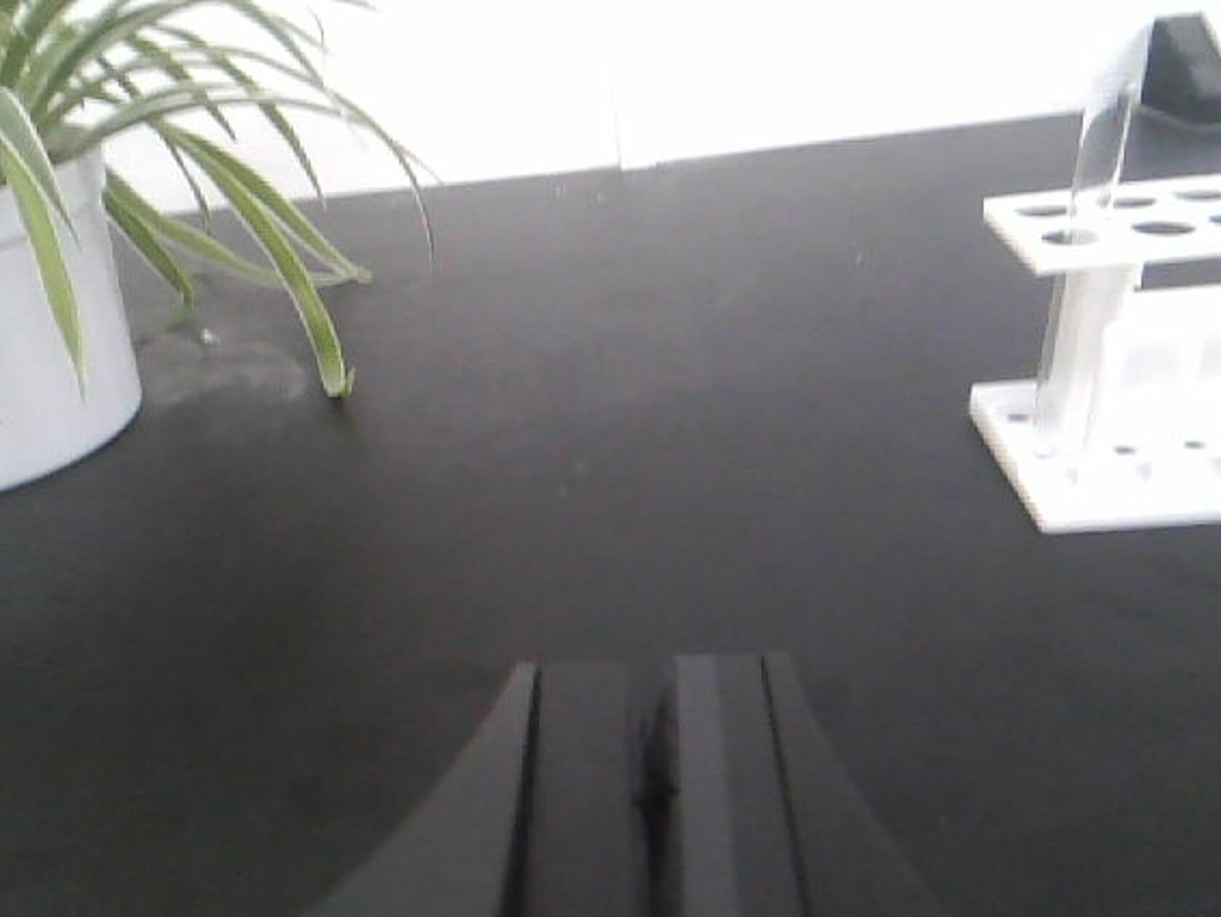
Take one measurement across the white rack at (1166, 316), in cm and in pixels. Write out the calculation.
Physical span ~ 13.8 cm
Endpoints: (1157, 181), (1180, 524)
Apparent span = sqrt((1180 - 1157)**2 + (524 - 181)**2) = 344 px
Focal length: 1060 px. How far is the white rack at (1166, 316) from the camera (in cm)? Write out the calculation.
Distance = focal length * physical span / apparent span = 1060 * 13.8 / 344 = 42.5 cm
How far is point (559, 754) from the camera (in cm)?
10.0
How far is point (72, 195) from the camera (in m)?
0.465
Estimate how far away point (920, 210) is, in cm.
71.9
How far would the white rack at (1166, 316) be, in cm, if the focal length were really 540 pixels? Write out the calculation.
Distance = focal length * physical span / apparent span = 540 * 13.8 / 344 = 21.7 cm
